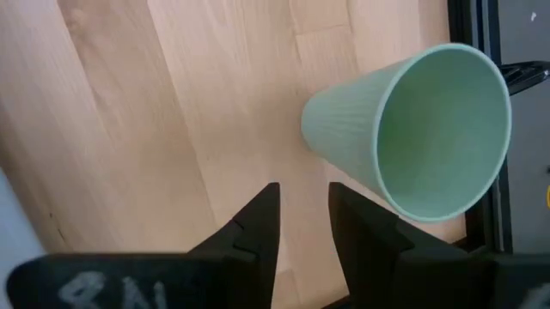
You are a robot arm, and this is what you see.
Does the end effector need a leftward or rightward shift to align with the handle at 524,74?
right
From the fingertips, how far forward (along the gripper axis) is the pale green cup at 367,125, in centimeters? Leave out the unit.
1.9
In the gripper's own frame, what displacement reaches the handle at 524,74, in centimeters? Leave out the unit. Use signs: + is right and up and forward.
(20.5, 3.6, 15.3)
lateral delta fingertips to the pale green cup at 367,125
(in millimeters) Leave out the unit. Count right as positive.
29
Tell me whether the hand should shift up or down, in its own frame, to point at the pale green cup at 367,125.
up
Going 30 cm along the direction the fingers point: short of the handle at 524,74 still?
No
